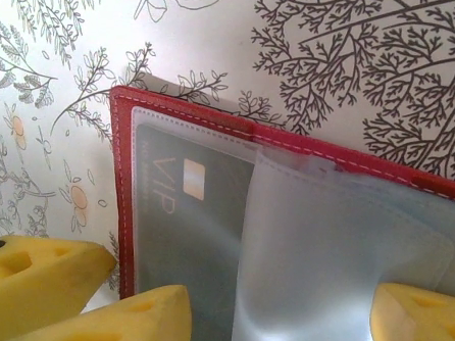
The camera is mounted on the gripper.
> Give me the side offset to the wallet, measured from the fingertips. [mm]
1 mm to the left.
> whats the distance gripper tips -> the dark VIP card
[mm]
45 mm.
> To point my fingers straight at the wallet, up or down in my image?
Up.
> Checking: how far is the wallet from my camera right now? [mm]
99 mm.
